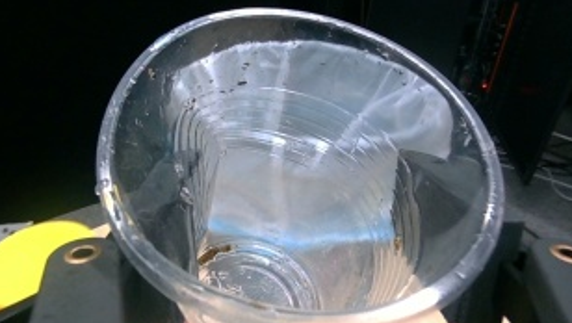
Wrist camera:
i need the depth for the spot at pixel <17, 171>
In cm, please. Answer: Approx. 112.8 cm.
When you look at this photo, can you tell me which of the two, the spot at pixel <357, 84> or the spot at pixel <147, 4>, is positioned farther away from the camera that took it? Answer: The spot at pixel <147, 4>.
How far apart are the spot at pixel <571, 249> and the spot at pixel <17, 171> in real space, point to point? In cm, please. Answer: Approx. 134.4 cm.
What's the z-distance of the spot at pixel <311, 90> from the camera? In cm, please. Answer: Approx. 13.0 cm.
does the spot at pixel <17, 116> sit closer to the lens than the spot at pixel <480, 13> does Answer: Yes.
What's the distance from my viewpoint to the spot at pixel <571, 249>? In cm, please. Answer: Approx. 7.3 cm.
